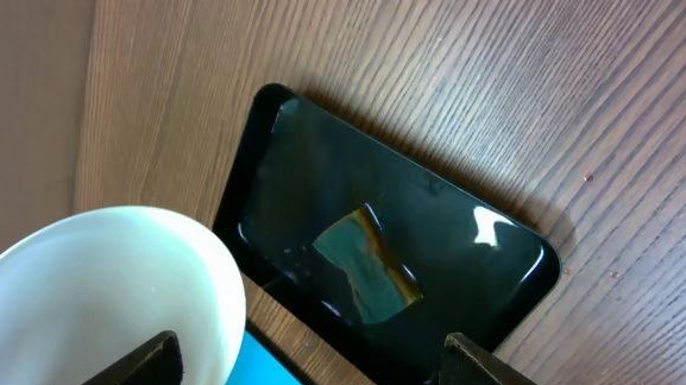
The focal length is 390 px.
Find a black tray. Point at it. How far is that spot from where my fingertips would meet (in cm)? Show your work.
Where the fingertips would meet: pixel (308, 354), depth ≈ 9.5 cm
Black tray: pixel (469, 273), depth ≈ 30.6 cm
Forward = object depth - fingertip depth = 30.6 - 9.5 = 21.1 cm
Right of the fingertips ≈ 12.7 cm
Down from the fingertips ≈ 1.4 cm
Straight-line distance = √(forward² + right² + down²) = √(21.1² + 12.7² + 1.4²) = 24.7 cm
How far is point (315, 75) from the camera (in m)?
0.345
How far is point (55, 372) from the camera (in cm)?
22.5
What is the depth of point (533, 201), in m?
0.275
